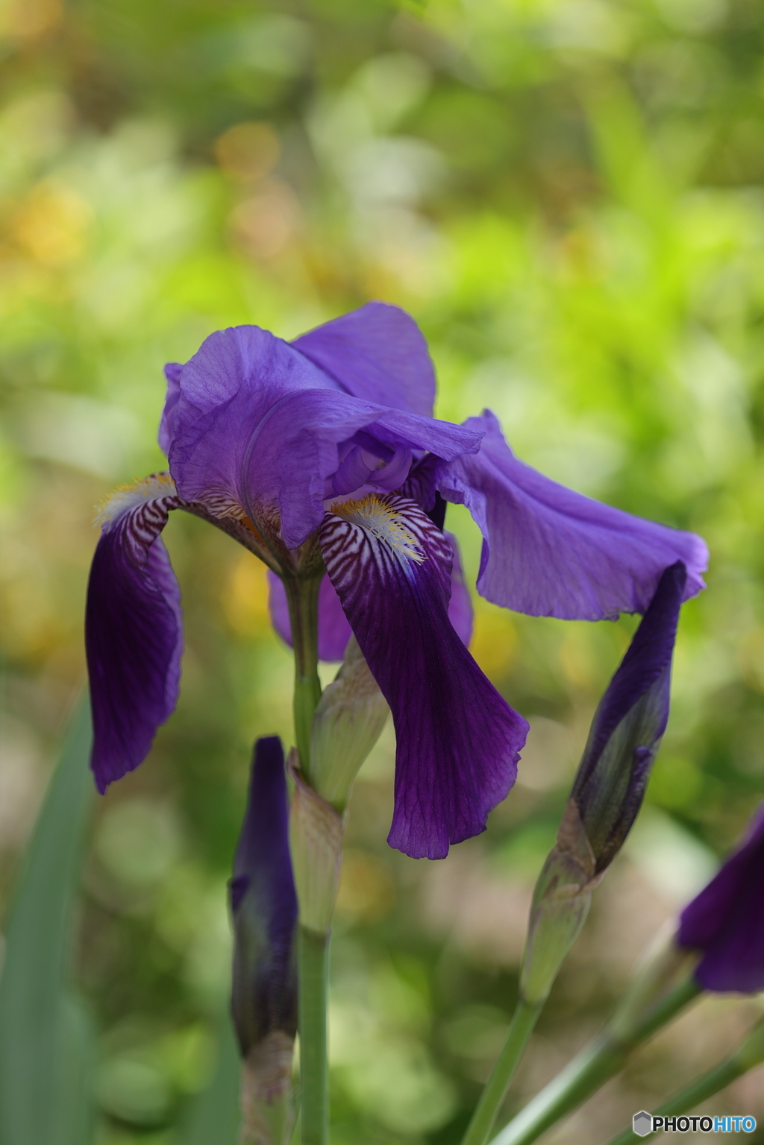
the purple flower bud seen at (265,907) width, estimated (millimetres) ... 12
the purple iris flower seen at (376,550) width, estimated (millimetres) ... 103
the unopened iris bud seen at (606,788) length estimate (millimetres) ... 85
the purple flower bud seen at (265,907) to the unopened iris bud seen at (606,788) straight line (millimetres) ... 70
